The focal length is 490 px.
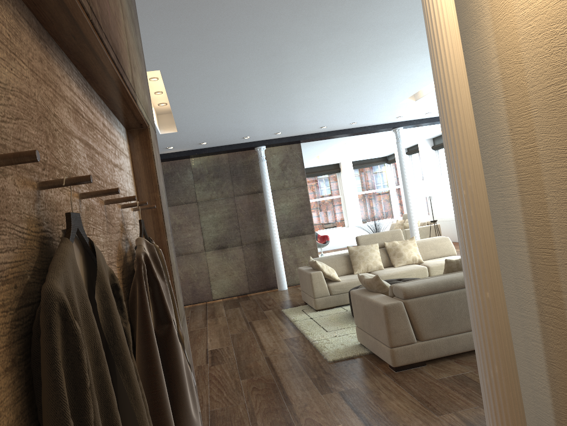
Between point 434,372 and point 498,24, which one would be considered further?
point 434,372

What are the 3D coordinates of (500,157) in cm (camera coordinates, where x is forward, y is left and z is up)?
(262, -116, 29)

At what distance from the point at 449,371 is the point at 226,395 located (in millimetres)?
1895

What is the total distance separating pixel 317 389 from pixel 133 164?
8.66 ft

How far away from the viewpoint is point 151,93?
20.9 feet

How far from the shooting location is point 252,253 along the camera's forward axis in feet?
32.9

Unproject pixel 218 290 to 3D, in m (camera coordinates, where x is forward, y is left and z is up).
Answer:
(9.89, 1.31, -1.57)

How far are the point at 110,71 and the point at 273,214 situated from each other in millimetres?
8359

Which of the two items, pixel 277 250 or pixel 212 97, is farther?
pixel 277 250

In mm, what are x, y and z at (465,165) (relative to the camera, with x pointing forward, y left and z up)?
(2406, -891, 235)

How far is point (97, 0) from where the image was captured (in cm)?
130

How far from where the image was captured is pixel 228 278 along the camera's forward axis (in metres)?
9.93

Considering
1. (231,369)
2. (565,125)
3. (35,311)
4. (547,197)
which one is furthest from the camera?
(231,369)

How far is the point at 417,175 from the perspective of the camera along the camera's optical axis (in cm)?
1590

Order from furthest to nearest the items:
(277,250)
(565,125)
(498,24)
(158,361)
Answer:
(277,250), (498,24), (565,125), (158,361)

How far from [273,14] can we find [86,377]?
3508 mm

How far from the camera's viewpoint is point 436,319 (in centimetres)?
423

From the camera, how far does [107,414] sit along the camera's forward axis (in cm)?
84

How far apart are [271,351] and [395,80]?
3804mm

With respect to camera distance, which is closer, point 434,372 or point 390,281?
point 434,372

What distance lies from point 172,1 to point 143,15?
0.27 meters

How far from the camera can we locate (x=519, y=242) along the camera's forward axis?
8.44 ft

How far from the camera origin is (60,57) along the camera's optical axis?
1234 mm
